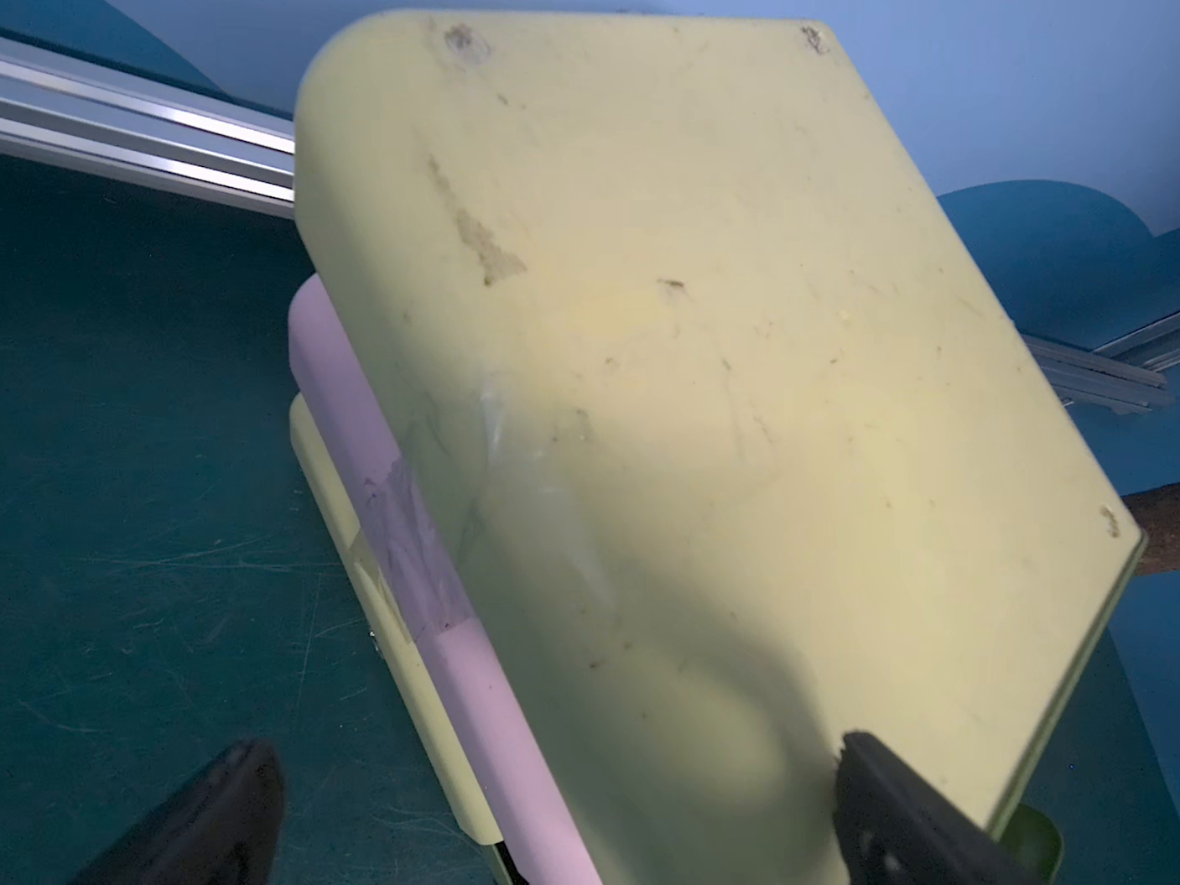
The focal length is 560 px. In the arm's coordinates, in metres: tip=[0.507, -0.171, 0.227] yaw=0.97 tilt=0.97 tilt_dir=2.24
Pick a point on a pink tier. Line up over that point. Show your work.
Pink tier: pixel (374, 471)
Spot straight below the gripper: (559, 725)
Error right in the image ≈ -0.030 m
Error up in the image ≈ 0.062 m
Image right, in the arm's axes = (cos(yaw), sin(yaw)) = (cos(0.97), sin(0.97)) = (0.565, 0.825)
Image up, in the arm's axes = (-sin(yaw), cos(yaw)) = (-0.825, 0.565)
Move = error right · image right + error up · image up = -0.030 · (0.565, 0.825) + 0.062 · (-0.825, 0.565) = (-0.068, 0.010) m
New position = tip + move = (0.507, -0.171) + (-0.068, 0.010) = (0.439, -0.161) m
Length of the move = √((-0.068)² + 0.010²) = 0.069 m
Lined up already (within 0.02 m)? 0.069 ≥ 0.02, so no
